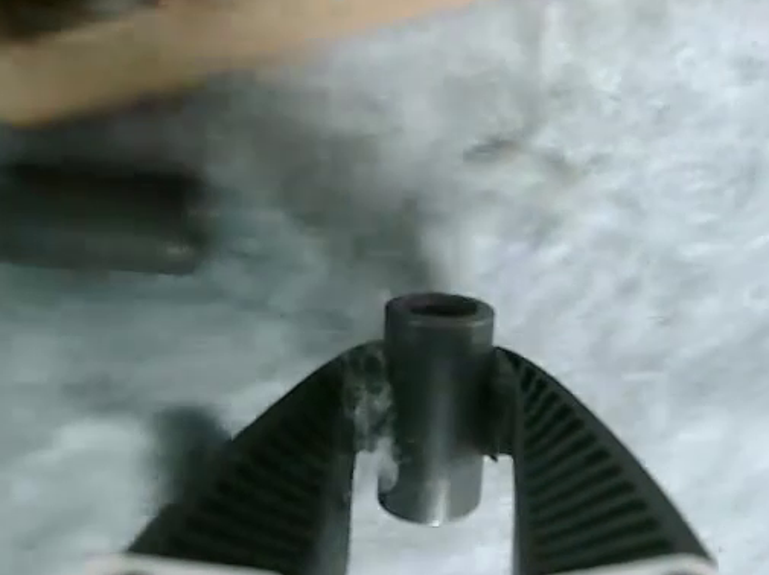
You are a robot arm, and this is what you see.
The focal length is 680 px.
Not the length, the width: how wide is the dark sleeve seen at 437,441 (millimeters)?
The dark sleeve seen at 437,441: about 16 mm.
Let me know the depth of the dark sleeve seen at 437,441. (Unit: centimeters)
The camera is 11.2 cm from the dark sleeve seen at 437,441.
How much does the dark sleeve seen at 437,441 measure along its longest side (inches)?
Around 1.5 in long.
